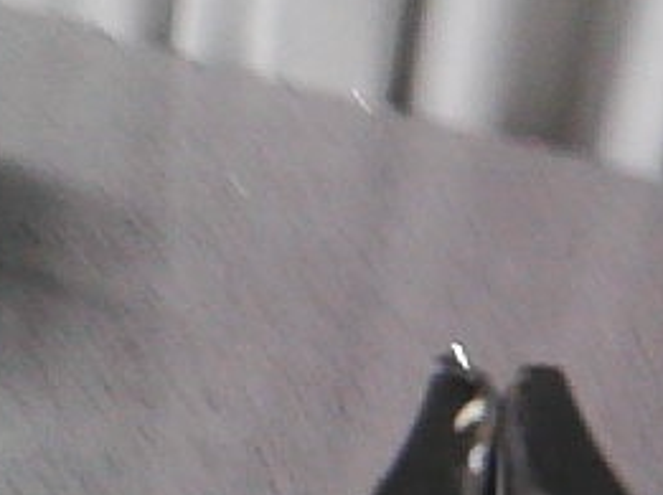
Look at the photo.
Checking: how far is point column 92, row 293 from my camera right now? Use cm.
55 centimetres
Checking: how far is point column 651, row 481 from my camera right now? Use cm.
47 centimetres
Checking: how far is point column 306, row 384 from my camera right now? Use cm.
50 centimetres
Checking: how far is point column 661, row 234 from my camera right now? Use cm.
65 centimetres
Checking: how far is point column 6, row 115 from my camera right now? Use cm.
69 centimetres
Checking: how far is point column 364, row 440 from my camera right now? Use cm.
48 centimetres
